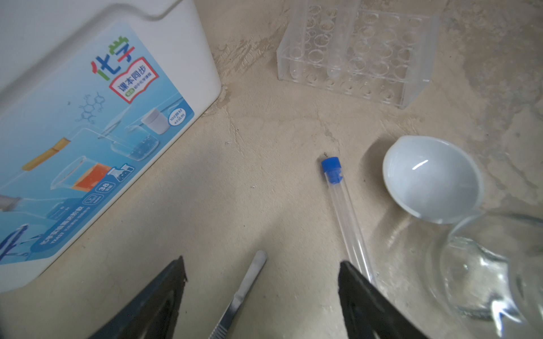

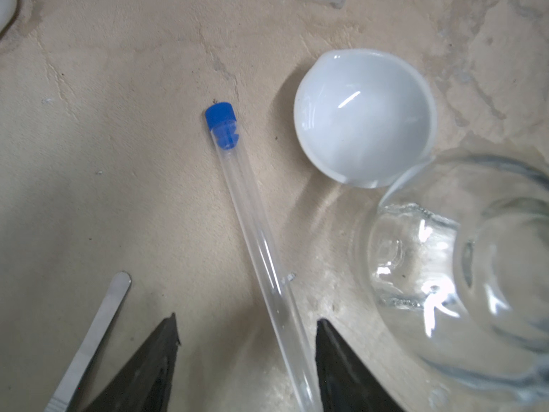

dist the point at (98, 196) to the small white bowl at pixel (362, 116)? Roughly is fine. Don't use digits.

six inches

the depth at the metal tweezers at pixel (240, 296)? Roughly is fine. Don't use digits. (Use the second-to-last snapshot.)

six inches

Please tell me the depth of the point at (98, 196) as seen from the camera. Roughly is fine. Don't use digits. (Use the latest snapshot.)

five inches

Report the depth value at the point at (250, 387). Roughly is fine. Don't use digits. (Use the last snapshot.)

five inches

